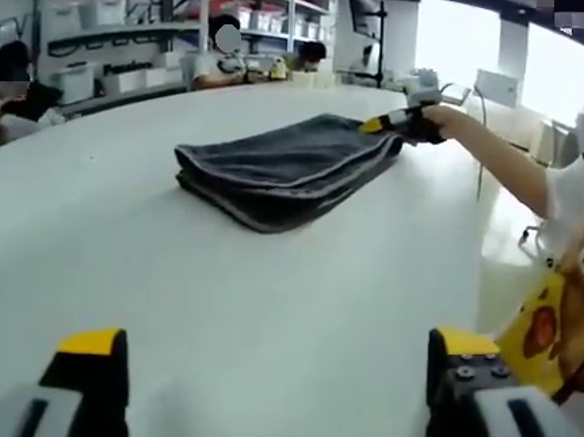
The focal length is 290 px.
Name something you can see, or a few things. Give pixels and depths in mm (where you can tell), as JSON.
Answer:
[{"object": "white table", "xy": [203, 325], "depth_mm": 177}, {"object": "yellow bib", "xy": [533, 338]}, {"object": "dark grey towel", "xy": [287, 168], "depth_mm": 323}]

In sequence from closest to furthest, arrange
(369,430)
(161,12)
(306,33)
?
(369,430)
(161,12)
(306,33)

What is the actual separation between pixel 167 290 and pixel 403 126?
0.463 metres

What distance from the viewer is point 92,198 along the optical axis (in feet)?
1.018

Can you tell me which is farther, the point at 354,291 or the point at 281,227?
the point at 281,227

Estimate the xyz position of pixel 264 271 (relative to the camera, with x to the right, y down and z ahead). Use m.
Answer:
(-0.022, 0.043, 0.229)

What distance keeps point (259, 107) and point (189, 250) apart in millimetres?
680

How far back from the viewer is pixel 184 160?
0.313m

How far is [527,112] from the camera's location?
3.819m

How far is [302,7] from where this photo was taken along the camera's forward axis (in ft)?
11.341

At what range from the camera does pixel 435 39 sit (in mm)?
4282

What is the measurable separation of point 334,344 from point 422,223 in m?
0.192

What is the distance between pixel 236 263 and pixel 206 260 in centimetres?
2.6

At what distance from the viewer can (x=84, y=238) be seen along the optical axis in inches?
9.40

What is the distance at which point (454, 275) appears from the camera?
228mm

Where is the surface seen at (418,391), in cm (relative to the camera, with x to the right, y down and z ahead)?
(7.6, 10.7, 13.8)

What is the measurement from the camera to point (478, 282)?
0.218 metres

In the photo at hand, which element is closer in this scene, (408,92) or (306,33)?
(408,92)
